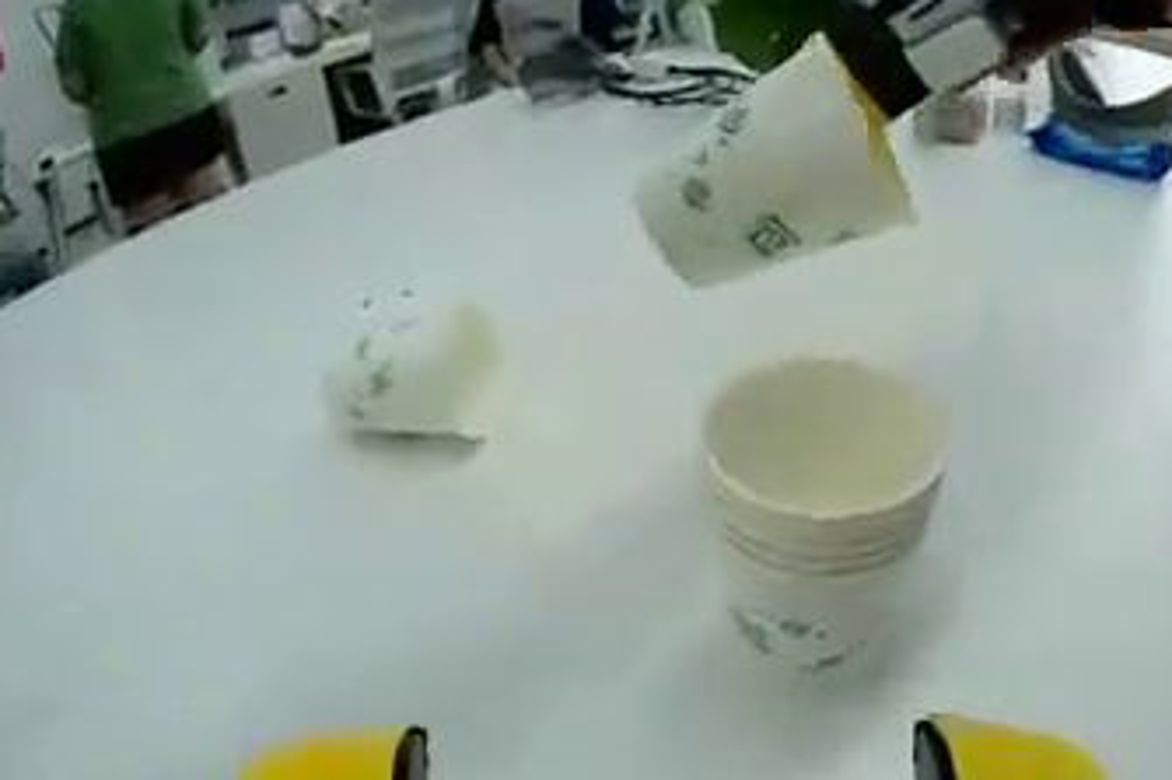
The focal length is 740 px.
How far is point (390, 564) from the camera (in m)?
0.329
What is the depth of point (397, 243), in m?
0.664
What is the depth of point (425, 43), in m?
2.615
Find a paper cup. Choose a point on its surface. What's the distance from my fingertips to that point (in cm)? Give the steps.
Where the fingertips would meet: pixel (647, 677), depth ≈ 12.4 cm
Paper cup: pixel (795, 176), depth ≈ 23.5 cm
Forward = object depth - fingertip depth = 23.5 - 12.4 = 11.1 cm
Right of the fingertips ≈ 4.7 cm
Down from the fingertips ≈ -12.1 cm
Total distance = √(forward² + right² + down²) = √(11.1² + 4.7² + (-12.1)²) = 17.1 cm
